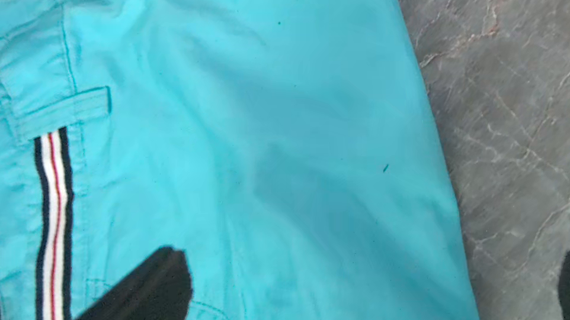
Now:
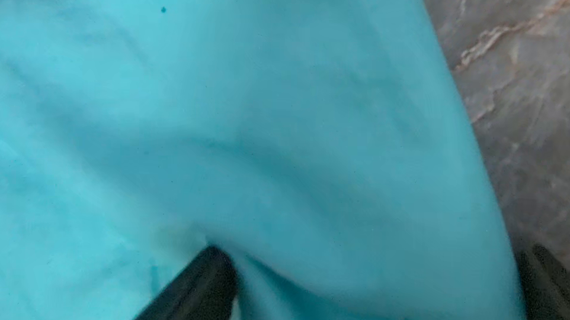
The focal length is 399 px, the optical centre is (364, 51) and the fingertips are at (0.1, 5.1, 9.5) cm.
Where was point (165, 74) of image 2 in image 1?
[274, 51]
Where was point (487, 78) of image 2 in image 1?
[426, 77]
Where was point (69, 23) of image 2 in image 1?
[226, 24]
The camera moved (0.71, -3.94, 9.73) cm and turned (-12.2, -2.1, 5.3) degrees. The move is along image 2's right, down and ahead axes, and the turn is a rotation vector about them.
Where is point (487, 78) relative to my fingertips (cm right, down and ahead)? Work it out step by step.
In image 1: (426, 77)
Lens distortion: small
Corrected for the turn = (426, 77) rotated by (12.2, 2.1, -5.3) degrees = (440, -15)
Disparity in y = -15 - 78 = -93 px
Pixels from centre = -15 - 51 = -66 px
Depth = (focal length · move down - pixels from centre · move ahead) / disparity = (399 · (-3.94) - (-66) · 9.73) / (-93) = (-1572.06 - (-642.18)) / (-93) = -929.88 / (-93) = 10.0 cm
Right of the camera = (x - centre x) · depth / focal length = (487 - 364) · 10.0 / 399 = 3.1 cm
Down from the camera = (y - centre y) · depth / focal length = (78 - 51) · 10.0 / 399 = 0.7 cm
Offset = (right, down, depth) - fingertips = (3.1, 0.7, 10.0) - (0.1, 5.1, 9.5) = (3.0, -4.4, 0.5) cm
Between the fingers? no
